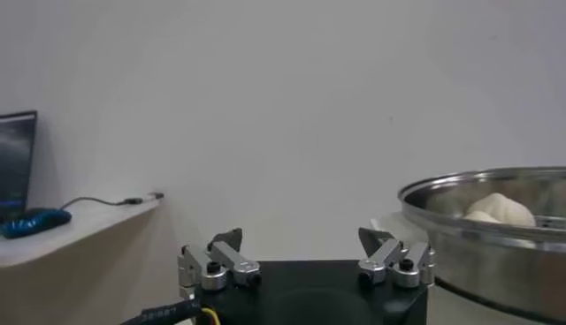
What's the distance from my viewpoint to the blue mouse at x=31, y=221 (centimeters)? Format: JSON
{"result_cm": 44.1}

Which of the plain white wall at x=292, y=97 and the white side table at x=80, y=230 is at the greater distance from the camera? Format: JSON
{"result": "plain white wall"}

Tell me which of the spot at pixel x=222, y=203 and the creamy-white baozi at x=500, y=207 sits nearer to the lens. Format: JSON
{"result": "creamy-white baozi at x=500, y=207"}

